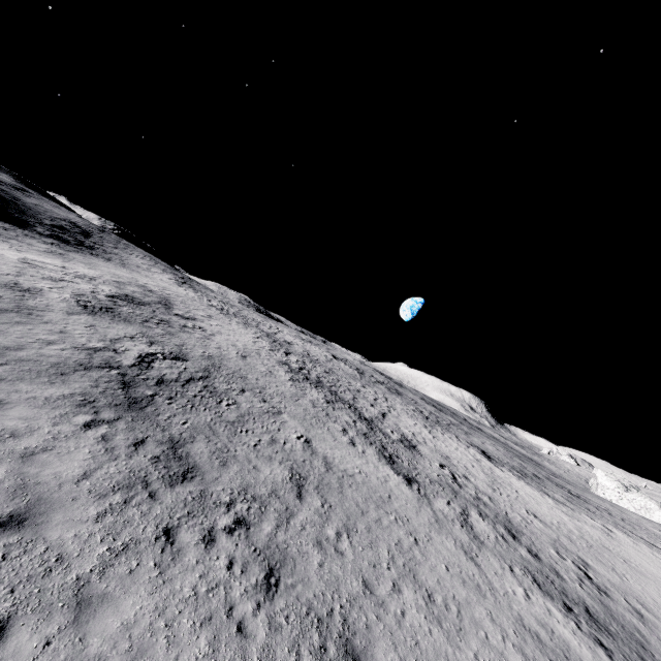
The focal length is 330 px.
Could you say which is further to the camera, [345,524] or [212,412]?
[212,412]

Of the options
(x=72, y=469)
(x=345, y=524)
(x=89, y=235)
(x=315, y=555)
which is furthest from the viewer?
(x=89, y=235)

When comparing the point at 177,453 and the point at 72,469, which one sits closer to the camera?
the point at 72,469

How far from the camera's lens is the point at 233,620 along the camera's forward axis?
707 centimetres

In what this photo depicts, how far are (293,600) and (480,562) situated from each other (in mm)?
9249

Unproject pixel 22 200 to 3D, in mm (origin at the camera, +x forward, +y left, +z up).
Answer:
(55688, 51946, 21840)

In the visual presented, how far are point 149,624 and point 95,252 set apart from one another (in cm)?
5748

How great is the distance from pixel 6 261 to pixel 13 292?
7.73m

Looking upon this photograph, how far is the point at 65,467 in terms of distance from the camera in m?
8.71

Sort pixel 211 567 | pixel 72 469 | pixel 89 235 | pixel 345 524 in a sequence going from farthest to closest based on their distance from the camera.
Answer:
pixel 89 235, pixel 345 524, pixel 72 469, pixel 211 567

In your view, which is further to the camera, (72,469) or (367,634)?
(72,469)

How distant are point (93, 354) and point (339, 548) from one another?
13.4m

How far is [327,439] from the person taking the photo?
61.2ft

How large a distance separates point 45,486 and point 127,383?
666 cm

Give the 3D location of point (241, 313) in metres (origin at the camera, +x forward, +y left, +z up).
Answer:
(61.81, 16.71, 3.19)

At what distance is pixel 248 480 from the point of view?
1175 centimetres

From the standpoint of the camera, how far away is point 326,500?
12.8 m

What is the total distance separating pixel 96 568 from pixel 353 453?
13.2 metres

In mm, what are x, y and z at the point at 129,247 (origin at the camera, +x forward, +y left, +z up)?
(76625, 46574, 19276)

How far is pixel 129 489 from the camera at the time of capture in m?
9.02

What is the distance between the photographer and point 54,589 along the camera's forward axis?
6.12 meters

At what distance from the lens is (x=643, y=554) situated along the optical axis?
2302 cm

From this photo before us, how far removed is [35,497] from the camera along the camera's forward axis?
758 centimetres
